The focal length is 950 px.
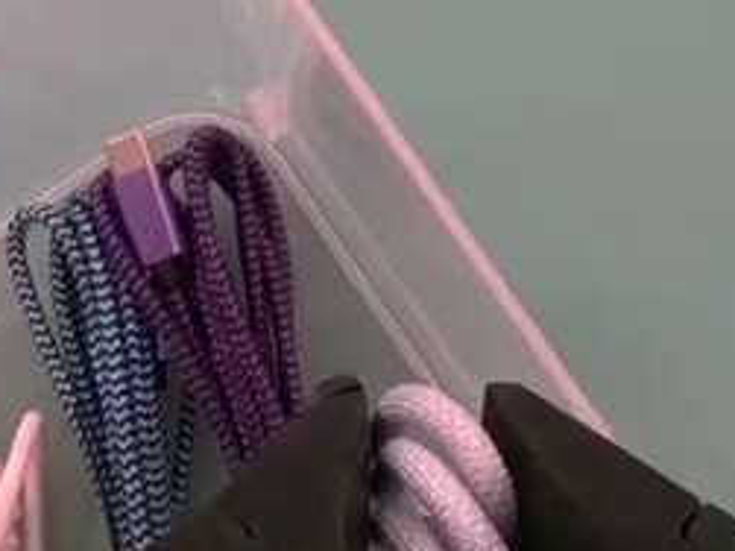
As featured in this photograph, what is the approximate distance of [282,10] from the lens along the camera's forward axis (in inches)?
7.63

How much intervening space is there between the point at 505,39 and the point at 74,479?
12.4cm

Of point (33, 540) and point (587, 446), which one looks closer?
point (587, 446)

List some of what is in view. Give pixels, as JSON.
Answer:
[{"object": "clear plastic bin", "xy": [276, 65]}]

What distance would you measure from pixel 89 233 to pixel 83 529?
6.2 centimetres

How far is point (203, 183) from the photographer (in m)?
0.161

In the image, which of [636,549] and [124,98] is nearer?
[636,549]

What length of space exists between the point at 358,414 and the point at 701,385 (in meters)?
0.114

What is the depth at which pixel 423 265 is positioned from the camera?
190 millimetres

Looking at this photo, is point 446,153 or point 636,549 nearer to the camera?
point 636,549

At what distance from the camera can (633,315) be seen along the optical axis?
0.621 ft

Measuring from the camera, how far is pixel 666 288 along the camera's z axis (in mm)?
190

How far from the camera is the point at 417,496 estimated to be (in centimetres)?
8.8

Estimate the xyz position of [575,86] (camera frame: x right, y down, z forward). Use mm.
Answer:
(42, -39, 193)

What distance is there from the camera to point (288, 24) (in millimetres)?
194

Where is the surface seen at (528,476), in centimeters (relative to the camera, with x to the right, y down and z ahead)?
(1.4, 1.8, 8.4)

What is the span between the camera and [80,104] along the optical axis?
0.632 ft

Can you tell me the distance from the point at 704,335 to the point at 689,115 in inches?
1.75
